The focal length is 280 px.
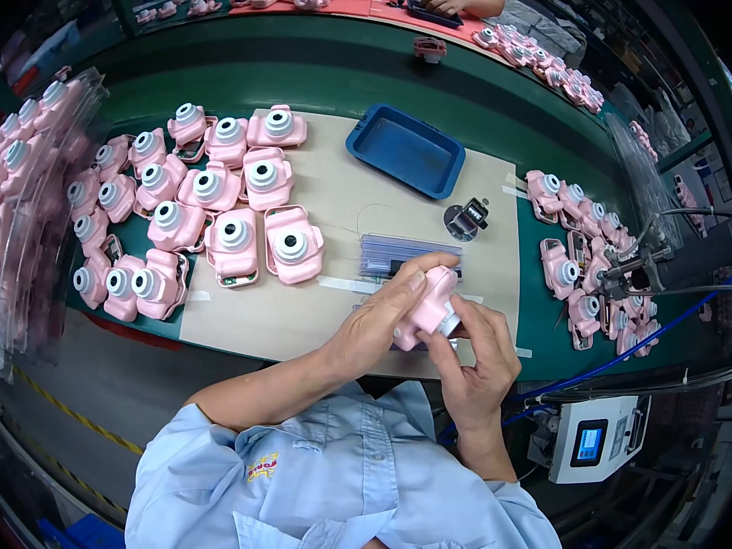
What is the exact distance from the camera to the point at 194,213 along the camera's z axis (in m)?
0.29

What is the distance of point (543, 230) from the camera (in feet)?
1.33

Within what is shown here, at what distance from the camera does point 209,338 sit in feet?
0.97

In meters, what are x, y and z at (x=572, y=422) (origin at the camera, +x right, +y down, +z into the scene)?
(0.462, 0.319, 0.429)

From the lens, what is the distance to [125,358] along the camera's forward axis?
797 millimetres

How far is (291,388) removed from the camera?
22.7 centimetres

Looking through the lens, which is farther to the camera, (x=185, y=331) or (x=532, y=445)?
(x=532, y=445)

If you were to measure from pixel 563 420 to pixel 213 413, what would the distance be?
671 millimetres

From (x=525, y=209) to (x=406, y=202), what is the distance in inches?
8.60

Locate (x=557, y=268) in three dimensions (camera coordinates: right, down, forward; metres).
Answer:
(0.298, -0.013, 0.364)

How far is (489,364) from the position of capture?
0.20 m

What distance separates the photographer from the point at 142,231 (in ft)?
0.94

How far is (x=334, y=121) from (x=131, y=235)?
33.7cm

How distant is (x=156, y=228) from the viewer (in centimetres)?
27.2

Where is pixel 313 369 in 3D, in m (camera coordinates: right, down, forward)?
(-0.043, 0.078, 0.220)

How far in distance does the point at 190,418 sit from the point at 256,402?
8.2 cm

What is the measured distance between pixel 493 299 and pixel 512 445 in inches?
21.32

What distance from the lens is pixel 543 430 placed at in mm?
571

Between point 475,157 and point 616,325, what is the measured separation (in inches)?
16.38
